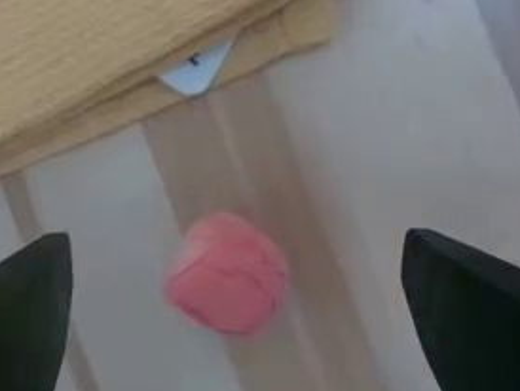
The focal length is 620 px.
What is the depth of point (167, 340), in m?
0.166
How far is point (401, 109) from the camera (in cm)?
15.5
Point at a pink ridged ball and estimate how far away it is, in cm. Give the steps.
Position in the image: (226, 279)
Opposite edges: (181, 251), (281, 301)
Size in the image = sqrt((281 - 181)**2 + (301 - 251)**2) = 112 px
Actual size ~ 2.6 cm
Distance = focal length * actual size / size in the image = 620 * 2.6 / 112 = 14.4 cm
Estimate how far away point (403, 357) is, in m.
0.155
